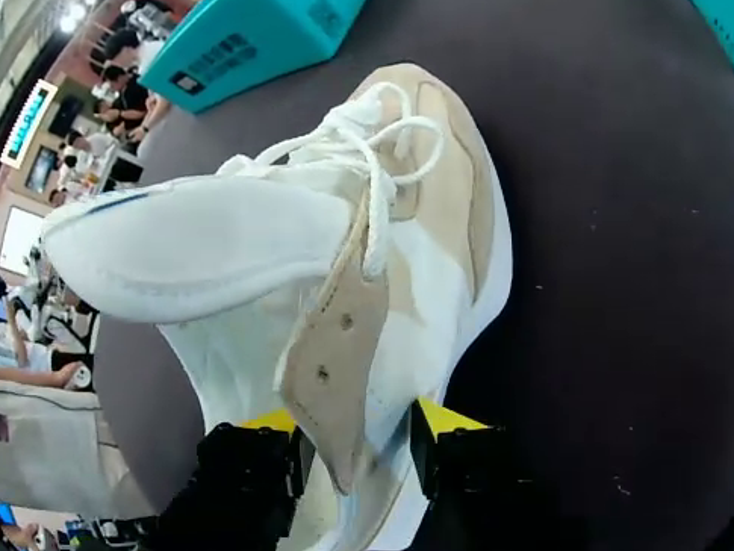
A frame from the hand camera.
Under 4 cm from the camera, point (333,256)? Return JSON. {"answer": false}
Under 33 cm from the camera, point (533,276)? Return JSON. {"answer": true}
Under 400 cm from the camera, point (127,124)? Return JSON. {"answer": true}
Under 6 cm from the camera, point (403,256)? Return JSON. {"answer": false}
